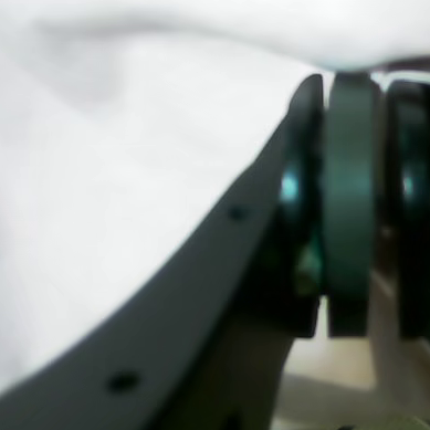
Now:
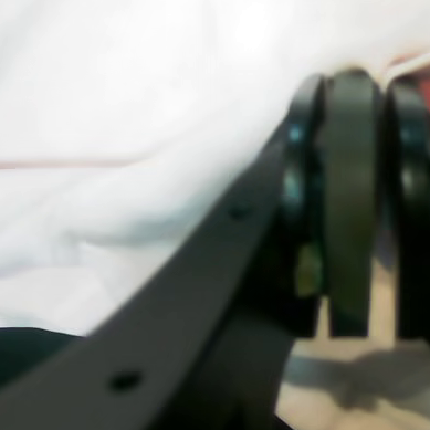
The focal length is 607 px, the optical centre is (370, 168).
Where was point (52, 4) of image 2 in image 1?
out of view
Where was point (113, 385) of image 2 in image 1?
on the gripper
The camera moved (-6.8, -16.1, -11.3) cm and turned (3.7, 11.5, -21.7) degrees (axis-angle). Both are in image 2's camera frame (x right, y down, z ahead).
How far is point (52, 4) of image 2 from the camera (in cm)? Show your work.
Same point in image 1: out of view, so can't triangulate
Depth by eye ≈ 22.2 cm
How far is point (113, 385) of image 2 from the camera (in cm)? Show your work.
Same point in image 1: it moves with the camera, so can't triangulate
Depth by eye ≈ 6.0 cm
